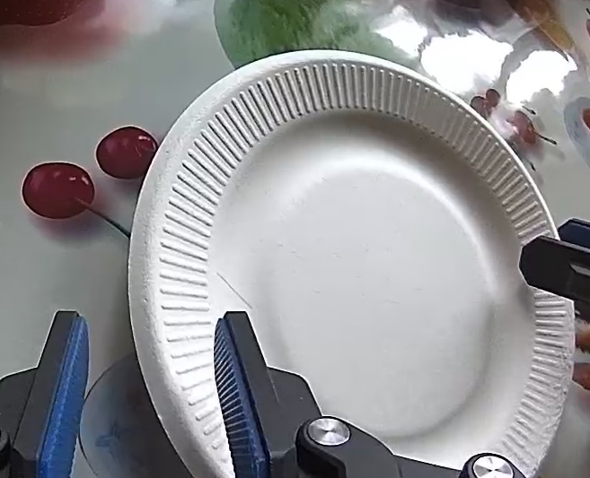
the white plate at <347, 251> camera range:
0.185 m
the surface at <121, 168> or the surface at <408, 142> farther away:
the surface at <408, 142>
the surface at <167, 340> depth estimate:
0.133 m
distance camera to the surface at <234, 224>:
0.163 m
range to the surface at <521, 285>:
0.210 m
